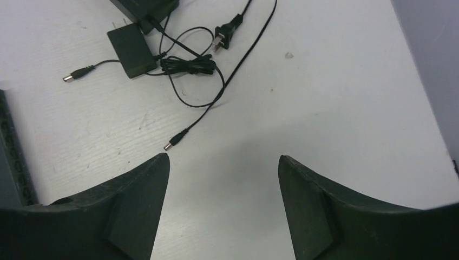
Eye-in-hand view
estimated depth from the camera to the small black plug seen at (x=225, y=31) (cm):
27
